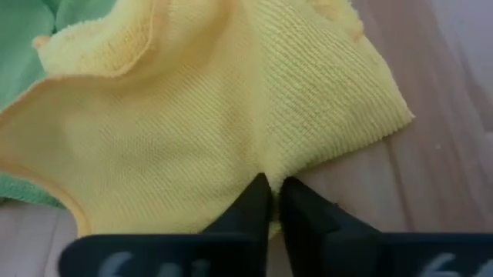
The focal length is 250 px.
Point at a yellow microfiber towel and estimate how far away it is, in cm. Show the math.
Pixel: (202, 92)
Edge pixels: (28, 179), (355, 14)
Apparent size = sqrt((355 - 28)^2 + (179 - 14)^2) = 366 px
Physical size ≈ 16.6 cm
Distance = focal length * physical size / apparent size = 250 * 16.6 / 366 = 11.3 cm
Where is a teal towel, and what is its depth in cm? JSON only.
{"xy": [31, 18], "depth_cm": 18.0}
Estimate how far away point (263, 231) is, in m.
0.06
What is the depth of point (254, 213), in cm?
6.9
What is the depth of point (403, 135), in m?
0.09
